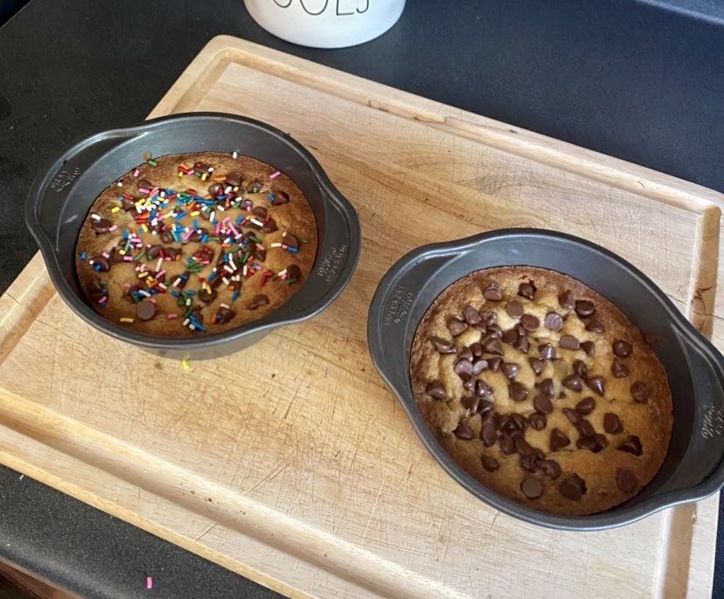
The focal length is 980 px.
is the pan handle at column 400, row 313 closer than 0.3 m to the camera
nope
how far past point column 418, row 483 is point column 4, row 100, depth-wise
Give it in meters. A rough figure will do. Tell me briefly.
By about 0.16 m.
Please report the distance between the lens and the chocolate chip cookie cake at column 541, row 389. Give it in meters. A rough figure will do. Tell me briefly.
Roughly 0.53 m from the viewpoint.
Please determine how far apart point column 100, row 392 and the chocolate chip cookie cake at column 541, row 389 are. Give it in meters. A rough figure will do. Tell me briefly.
Looks like 0.24 m.
